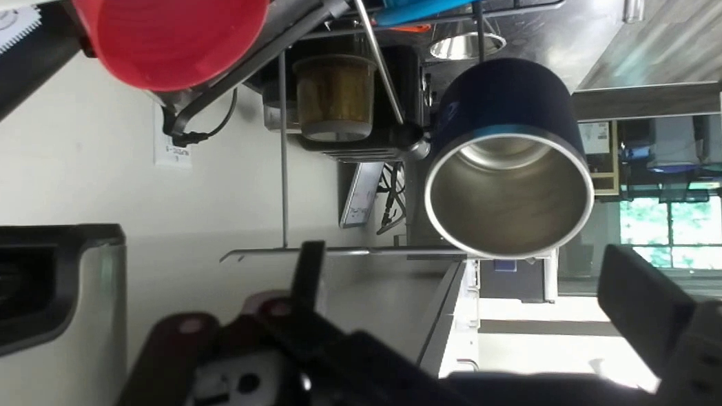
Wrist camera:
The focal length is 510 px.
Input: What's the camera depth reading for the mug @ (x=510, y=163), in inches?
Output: ~12.8 inches
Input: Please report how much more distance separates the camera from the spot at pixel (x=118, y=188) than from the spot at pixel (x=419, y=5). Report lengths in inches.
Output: ~13.2 inches
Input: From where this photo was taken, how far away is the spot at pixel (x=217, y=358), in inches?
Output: ~4.1 inches
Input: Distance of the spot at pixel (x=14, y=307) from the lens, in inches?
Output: ~7.6 inches
